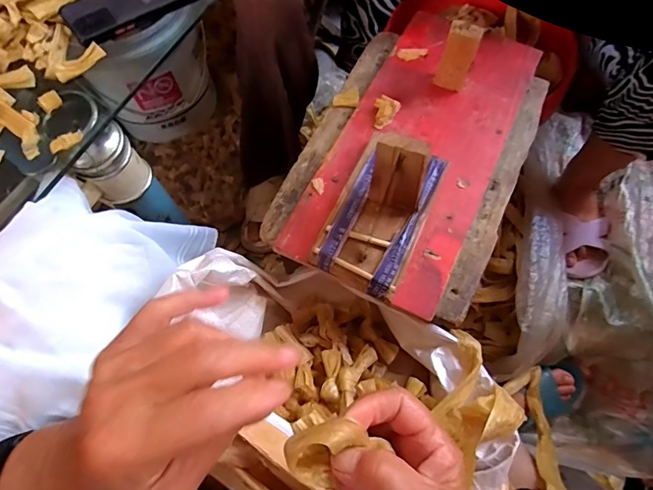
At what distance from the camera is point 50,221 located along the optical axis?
1.206 feet

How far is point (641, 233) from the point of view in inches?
26.19

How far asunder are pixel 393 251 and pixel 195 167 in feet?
2.06

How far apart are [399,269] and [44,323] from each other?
1.037ft

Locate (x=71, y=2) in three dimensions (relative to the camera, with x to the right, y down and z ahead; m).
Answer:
(-0.318, -0.302, 0.494)

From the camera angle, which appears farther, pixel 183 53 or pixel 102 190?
pixel 183 53

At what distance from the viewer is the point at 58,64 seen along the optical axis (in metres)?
0.46

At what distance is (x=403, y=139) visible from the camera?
0.33 m

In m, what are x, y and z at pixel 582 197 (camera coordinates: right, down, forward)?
(0.460, -0.086, 0.712)

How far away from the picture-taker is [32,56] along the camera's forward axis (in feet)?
1.56

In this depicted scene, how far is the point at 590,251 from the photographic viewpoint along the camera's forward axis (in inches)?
27.77

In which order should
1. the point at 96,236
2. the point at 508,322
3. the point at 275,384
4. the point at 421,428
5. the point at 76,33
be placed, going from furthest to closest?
1. the point at 508,322
2. the point at 76,33
3. the point at 96,236
4. the point at 421,428
5. the point at 275,384

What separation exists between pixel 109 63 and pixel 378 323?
60.7 centimetres

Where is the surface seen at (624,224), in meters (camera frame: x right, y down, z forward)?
(0.496, -0.034, 0.658)

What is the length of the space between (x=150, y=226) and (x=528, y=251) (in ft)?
1.89

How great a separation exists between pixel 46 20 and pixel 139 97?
254 mm

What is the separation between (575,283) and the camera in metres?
0.67

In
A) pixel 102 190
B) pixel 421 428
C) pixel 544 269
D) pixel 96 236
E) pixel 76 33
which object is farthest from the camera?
pixel 544 269

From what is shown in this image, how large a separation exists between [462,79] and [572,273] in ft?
1.46

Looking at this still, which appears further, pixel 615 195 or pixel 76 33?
pixel 615 195

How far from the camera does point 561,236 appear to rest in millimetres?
671

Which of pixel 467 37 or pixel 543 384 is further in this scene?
pixel 543 384

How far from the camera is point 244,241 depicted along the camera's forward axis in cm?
84.3
